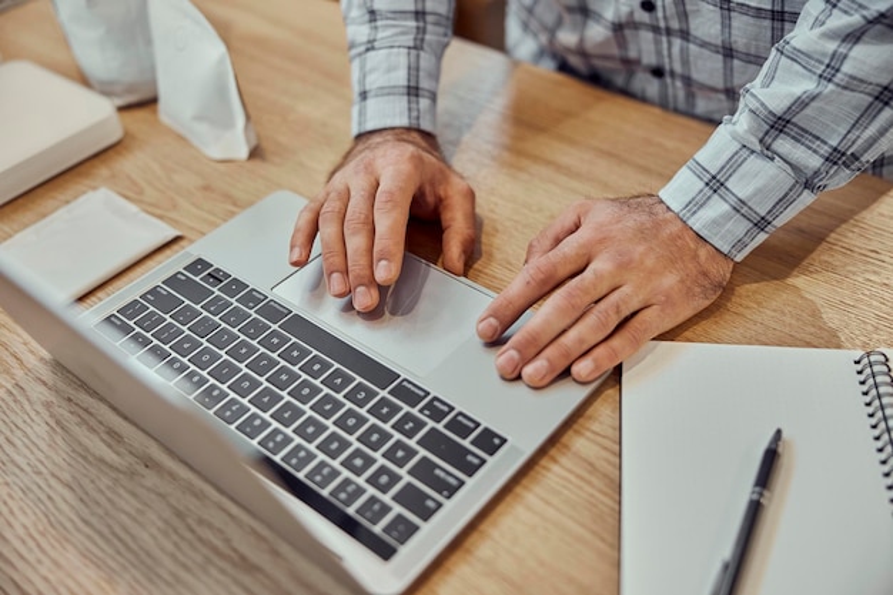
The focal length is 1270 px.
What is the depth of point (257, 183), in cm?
101.1
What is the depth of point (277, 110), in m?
1.101
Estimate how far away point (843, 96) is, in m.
0.849
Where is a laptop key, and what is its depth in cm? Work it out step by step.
Location: (338, 351)
Opposite edges: (284, 320), (393, 383)
Span in the image = √((393 - 284)² + (383 - 320)²) = 126 px
Actual span ≈ 8.2 cm
Distance from the camera = focal length · actual span / span in the image = 1270 · 8.2 / 126 = 82.7 cm
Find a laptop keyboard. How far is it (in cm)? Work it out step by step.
Location: (307, 404)
Opposite edges: (136, 298), (452, 495)
Span in the image = √((452 - 136)² + (495 - 298)²) = 372 px
Actual span ≈ 23.5 cm
Distance from the camera = focal length · actual span / span in the image = 1270 · 23.5 / 372 = 80.2 cm
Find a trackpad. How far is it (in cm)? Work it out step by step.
Location: (398, 311)
Opposite edges: (273, 291), (475, 323)
Span in the image = √((475 - 273)² + (323 - 291)²) = 205 px
Actual span ≈ 14.0 cm
Distance from the camera = focal length · actual span / span in the image = 1270 · 14.0 / 205 = 86.7 cm
